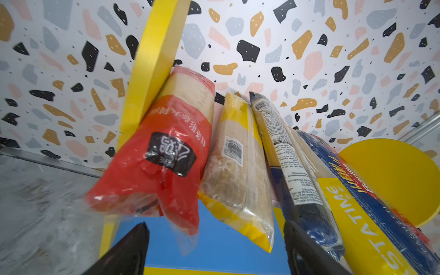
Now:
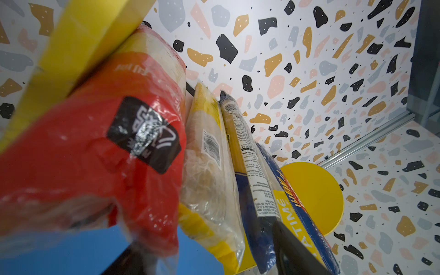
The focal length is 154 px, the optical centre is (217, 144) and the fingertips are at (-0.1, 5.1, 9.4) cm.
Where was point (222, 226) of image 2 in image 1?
[244, 211]
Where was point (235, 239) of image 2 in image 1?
[261, 222]
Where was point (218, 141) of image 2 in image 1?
[242, 142]
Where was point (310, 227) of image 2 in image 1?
[382, 214]
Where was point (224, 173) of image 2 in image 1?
[246, 169]
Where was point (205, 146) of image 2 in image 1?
[226, 150]
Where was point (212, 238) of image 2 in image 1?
[238, 221]
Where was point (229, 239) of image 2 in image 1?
[254, 222]
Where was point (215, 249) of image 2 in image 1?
[246, 232]
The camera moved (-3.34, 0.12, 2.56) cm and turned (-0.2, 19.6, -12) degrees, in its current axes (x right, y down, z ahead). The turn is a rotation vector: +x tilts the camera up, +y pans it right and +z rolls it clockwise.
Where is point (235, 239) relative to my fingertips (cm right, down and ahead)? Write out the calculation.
Match in image 1: (261, 222)
Lens distortion: small
Without the rotation = (261, 222) rotated by (0.2, -19.6, 12) degrees = (191, 222)
Disparity in x = 191 - 235 = -44 px
Pixels from centre = 191 - 217 = -26 px
Depth = (focal length * move right - pixels from centre * move ahead) / disparity = (154 * (-3.34) - (-26) * 2.56) / (-44) = (-514.36 - (-66.56)) / (-44) = -447.8 / (-44) = 10.2 cm
Right of the camera ≈ 1.2 cm
Down from the camera ≈ 5.8 cm
Offset = (right, down, depth) - fingertips = (1.2, 5.8, 10.2) - (-0.1, 5.1, 9.4) = (1.3, 0.7, 0.8) cm
Is that point where the fingertips would close? maybe
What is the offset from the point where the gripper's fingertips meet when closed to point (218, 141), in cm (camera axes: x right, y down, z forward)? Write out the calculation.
Match in image 1: (242, 142)
Lens distortion: small
Without the rotation = (242, 142) rotated by (0.2, -19.6, 12) degrees = (189, 141)
Disparity in x = 189 - 218 = -29 px
Pixels from centre = 189 - 217 = -28 px
Depth = (focal length * move right - pixels from centre * move ahead) / disparity = (154 * (-3.34) - (-28) * 2.56) / (-29) = (-514.36 - (-71.68)) / (-29) = -442.68 / (-29) = 15.3 cm
Right of the camera = (x - centre x) * depth / focal length = (218 - 217) * 15.3 / 154 = 0.1 cm
Down from the camera = (y - centre y) * depth / focal length = (141 - 144) * 15.3 / 154 = -0.3 cm
Offset = (right, down, depth) - fingertips = (0.1, -0.3, 15.3) - (-0.1, 5.1, 9.4) = (0.2, -5.4, 5.9) cm
Is that point where the fingertips would close? no
